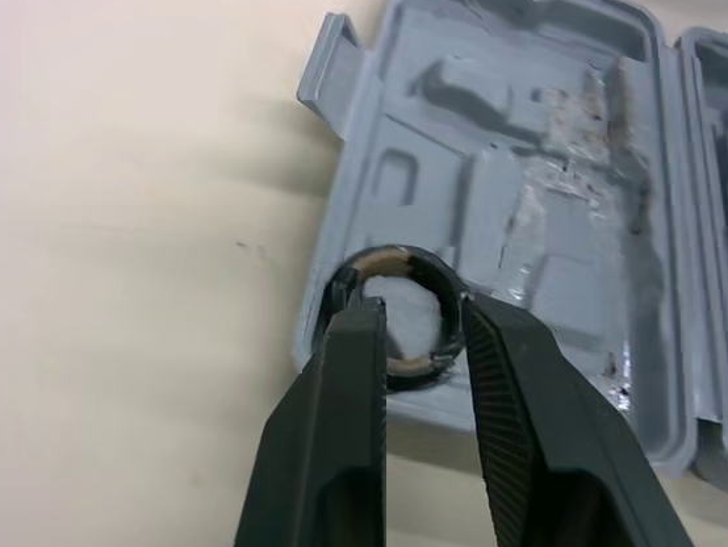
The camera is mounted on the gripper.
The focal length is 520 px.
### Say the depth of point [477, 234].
About 168 millimeters from the camera.

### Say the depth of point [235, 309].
About 155 millimeters from the camera.

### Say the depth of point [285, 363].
About 151 millimeters from the camera.

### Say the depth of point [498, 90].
About 194 millimeters from the camera.

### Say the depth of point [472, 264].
About 164 millimeters from the camera.

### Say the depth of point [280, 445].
About 65 millimeters from the camera.

